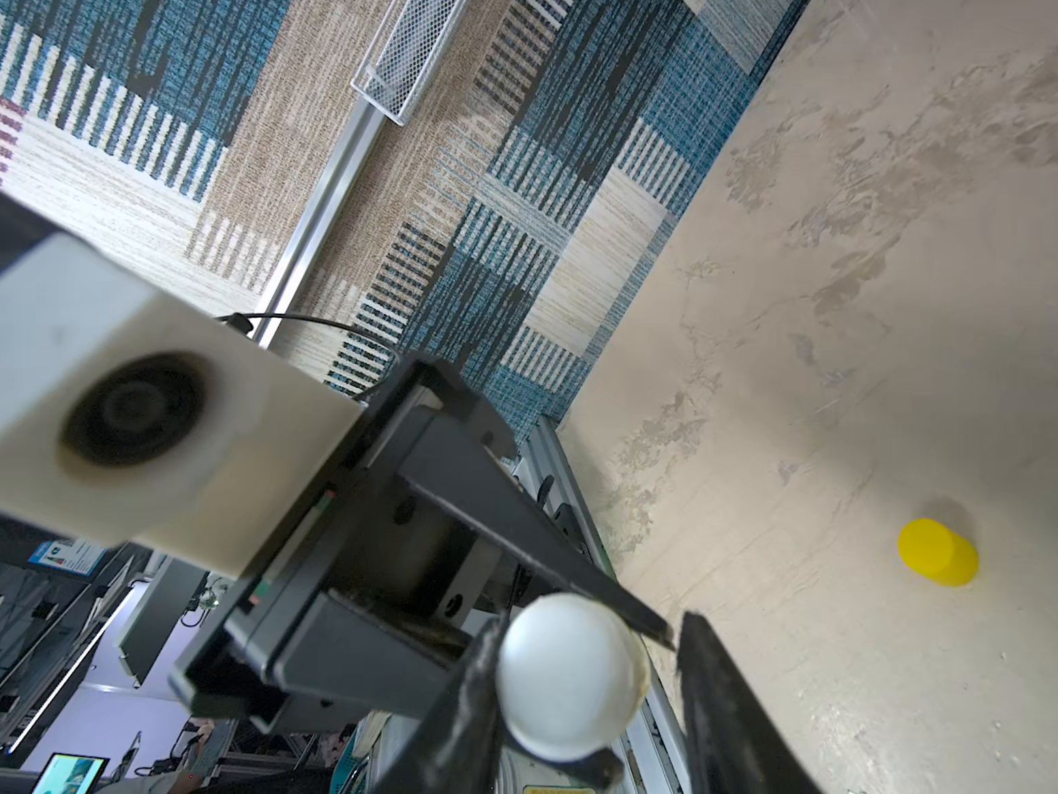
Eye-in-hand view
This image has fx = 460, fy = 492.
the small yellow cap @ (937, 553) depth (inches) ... 8.5
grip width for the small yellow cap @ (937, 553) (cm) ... 2.4
